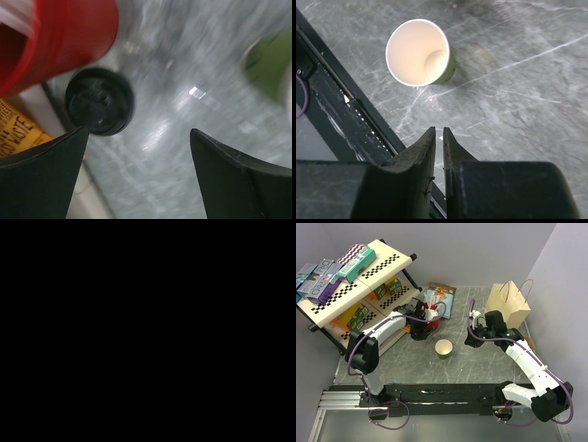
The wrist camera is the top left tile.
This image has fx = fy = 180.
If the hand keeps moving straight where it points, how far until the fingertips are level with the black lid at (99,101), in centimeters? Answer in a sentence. For the fingertips to be even with the black lid at (99,101), the arm must advance 6.4cm.
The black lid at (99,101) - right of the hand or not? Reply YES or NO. NO.
